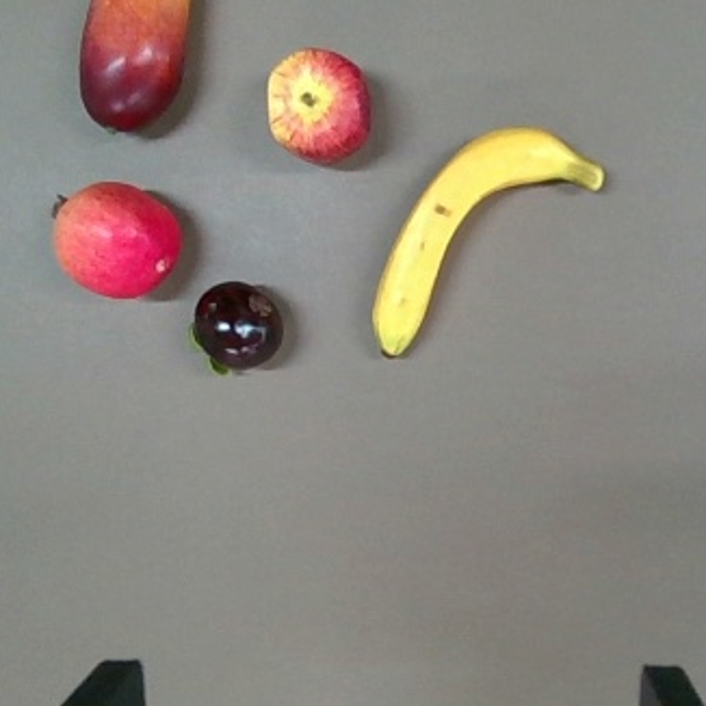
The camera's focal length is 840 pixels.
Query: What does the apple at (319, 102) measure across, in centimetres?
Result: roughly 6.4 cm
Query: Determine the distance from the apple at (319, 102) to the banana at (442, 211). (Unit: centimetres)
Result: 10.3 cm or so.
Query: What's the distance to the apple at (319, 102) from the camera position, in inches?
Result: That's 20.7 in.
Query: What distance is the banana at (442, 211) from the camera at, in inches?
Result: Approximately 21.8 in.
